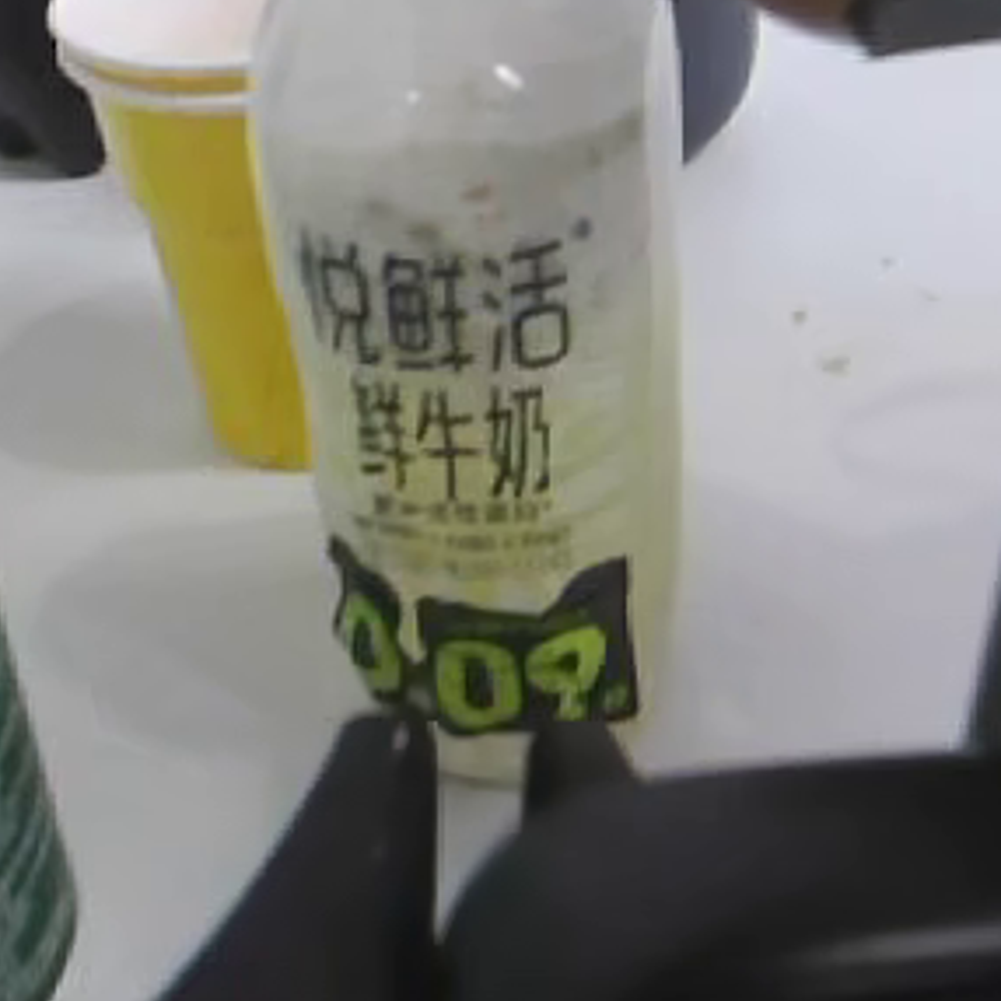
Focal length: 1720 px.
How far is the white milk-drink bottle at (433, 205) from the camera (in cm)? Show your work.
Physical span ~ 5.0 cm
Edges: (264, 219), (672, 187)
Span in the image = sqrt((672 - 264)**2 + (219 - 187)**2) = 409 px
Depth = focal length * physical span / span in the image = 1720 * 5.0 / 409 = 21.0 cm
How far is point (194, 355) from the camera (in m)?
0.322
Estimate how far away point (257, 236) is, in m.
0.289
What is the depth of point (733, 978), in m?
0.066
